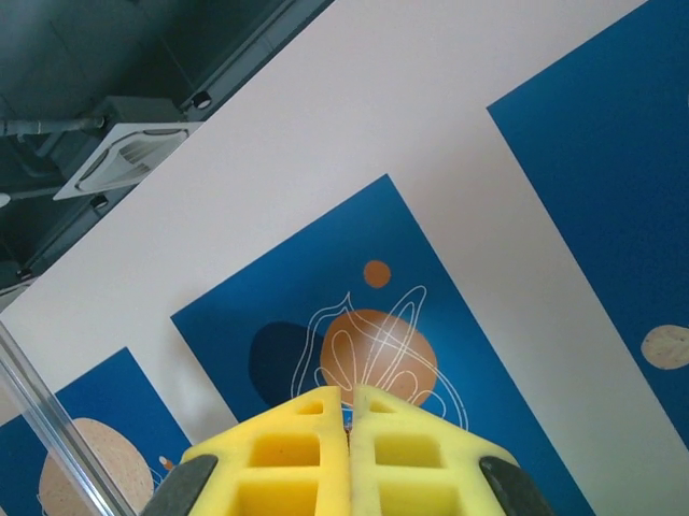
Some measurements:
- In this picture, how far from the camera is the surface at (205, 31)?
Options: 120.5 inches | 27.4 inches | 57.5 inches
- 120.5 inches
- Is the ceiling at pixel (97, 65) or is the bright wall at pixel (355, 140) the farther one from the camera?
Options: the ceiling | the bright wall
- the ceiling
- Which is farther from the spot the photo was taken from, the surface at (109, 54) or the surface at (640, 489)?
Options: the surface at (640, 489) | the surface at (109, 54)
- the surface at (109, 54)
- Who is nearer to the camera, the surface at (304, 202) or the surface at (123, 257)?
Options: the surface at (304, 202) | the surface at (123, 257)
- the surface at (304, 202)
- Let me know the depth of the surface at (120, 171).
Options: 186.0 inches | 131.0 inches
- 131.0 inches
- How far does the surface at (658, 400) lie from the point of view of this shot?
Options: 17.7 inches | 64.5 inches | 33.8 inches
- 17.7 inches
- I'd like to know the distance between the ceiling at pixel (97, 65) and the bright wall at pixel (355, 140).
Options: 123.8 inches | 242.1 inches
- 123.8 inches
